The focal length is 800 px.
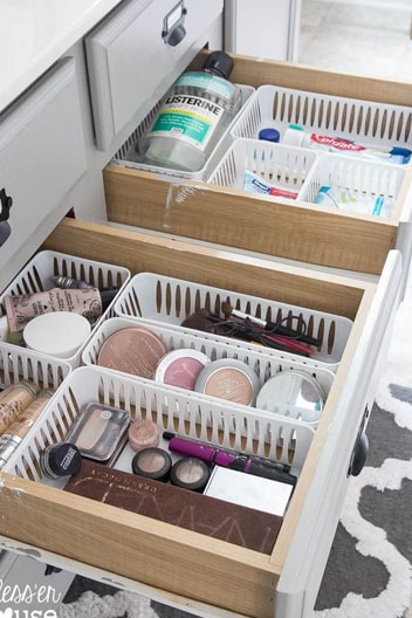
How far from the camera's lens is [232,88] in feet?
4.20

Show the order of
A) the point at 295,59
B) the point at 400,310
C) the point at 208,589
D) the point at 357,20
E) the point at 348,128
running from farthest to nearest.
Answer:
the point at 357,20
the point at 295,59
the point at 400,310
the point at 348,128
the point at 208,589

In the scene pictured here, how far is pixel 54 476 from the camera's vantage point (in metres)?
0.84

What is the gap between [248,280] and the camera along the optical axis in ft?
3.24

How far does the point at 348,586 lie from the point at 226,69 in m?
0.84

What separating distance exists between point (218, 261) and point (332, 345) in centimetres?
18

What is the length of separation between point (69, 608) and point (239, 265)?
23.8 inches

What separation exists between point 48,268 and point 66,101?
24 centimetres

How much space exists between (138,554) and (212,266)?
15.5 inches

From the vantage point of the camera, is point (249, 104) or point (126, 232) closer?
point (126, 232)

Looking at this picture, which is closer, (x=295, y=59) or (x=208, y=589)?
(x=208, y=589)

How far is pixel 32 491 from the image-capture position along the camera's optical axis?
2.37ft

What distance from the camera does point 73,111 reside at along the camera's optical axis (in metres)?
0.94

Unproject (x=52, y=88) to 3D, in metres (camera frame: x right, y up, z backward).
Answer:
(-0.17, 0.24, -0.88)

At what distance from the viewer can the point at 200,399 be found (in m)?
0.86

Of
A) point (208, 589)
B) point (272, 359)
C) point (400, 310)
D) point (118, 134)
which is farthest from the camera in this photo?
point (400, 310)

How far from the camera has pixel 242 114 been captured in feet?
4.16

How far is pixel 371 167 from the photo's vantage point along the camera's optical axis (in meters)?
1.18

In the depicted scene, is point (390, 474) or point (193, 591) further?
point (390, 474)

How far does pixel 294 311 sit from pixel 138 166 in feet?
1.12

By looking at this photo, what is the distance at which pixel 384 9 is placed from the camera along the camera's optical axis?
2.82 m

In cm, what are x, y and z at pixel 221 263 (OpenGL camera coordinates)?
(2, 6, -98)

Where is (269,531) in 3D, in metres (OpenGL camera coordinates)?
(0.06, -0.21, -0.76)
